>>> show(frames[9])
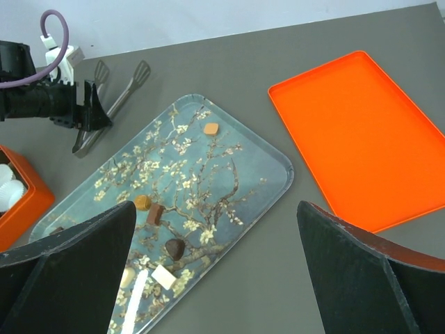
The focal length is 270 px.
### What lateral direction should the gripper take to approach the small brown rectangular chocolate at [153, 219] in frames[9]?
left

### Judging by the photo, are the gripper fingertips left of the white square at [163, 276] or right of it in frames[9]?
right

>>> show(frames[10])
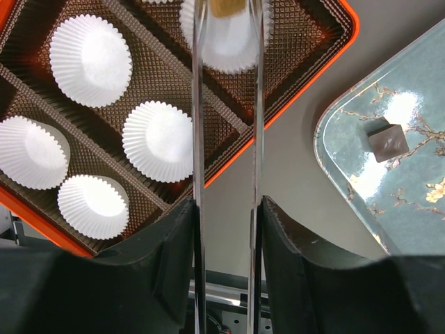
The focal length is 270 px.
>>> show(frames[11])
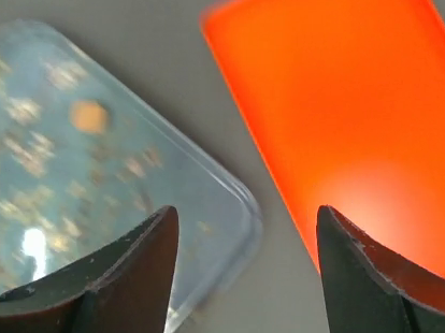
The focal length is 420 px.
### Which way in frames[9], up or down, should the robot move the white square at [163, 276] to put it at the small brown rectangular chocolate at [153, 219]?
up

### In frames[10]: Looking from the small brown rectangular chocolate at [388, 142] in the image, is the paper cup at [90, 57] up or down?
up

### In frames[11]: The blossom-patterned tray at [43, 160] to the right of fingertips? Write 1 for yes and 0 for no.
0

